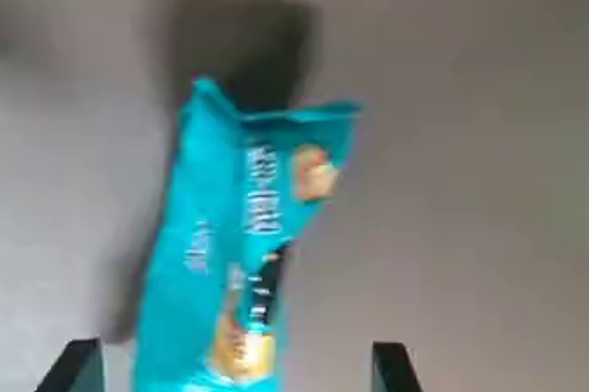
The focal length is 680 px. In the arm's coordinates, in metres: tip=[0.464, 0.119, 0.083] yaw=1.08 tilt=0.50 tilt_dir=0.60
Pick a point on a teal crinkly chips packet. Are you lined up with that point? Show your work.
Teal crinkly chips packet: pixel (238, 257)
Spot straight below the gripper: (150, 227)
Gap right in the picture ≈ 0.015 m
Gap up in the picture ≈ 0.006 m (measured in the arm's xy plane; from this camera angle, the point appears below the landing spot)
Picture right, in the arm's axes = (cos(yaw), sin(yaw)) = (cos(1.08), sin(1.08)) = (0.471, 0.882)
Picture up, in the arm's axes = (-sin(yaw), cos(yaw)) = (-0.882, 0.471)
Move = gap right * picture right + gap up * picture up = 0.015 * (0.471, 0.882) + 0.006 * (-0.882, 0.471) = (0.002, 0.016) m
Goal = tip + move = (0.464, 0.119) + (0.002, 0.016) = (0.466, 0.135) m
Length of the move = sqrt(0.002^2 + 0.016^2) = 0.016 m
Lined up (within 0.02 m)? 0.016 < 0.02, so yes
